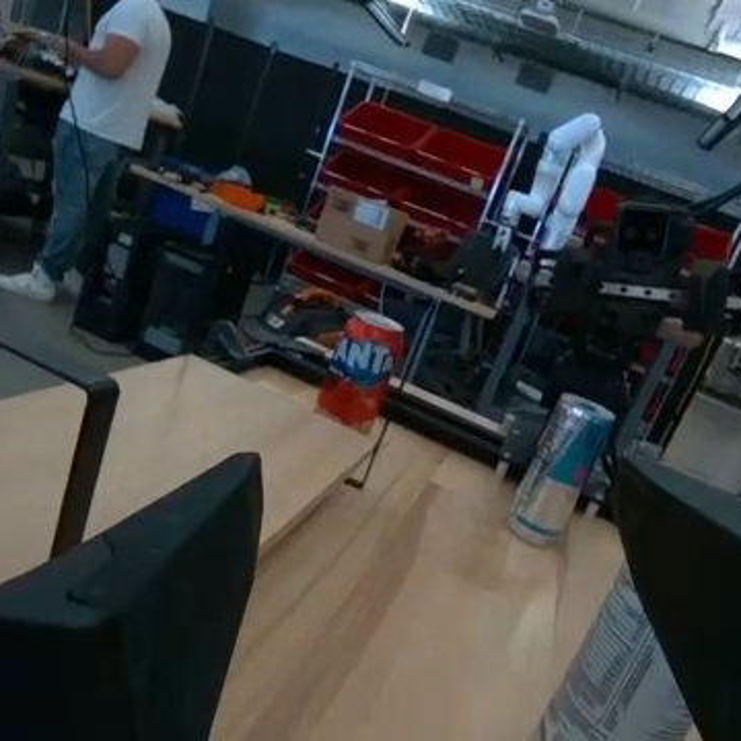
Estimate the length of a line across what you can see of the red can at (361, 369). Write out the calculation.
Actual size: about 6.5 cm
Opposite edges: (331, 357), (390, 381)
Size in the image = sqrt((390 - 331)^2 + (381 - 357)^2) = 64 px
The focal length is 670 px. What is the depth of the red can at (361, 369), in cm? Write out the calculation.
Depth = focal length * actual size / size in the image = 670 * 6.5 / 64 = 68.0 cm
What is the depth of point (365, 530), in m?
0.523
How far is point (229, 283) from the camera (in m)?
3.229
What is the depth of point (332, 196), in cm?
295.1
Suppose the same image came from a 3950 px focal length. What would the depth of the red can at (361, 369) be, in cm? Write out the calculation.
Depth = focal length * actual size / size in the image = 3950 * 6.5 / 64 = 401.2 cm
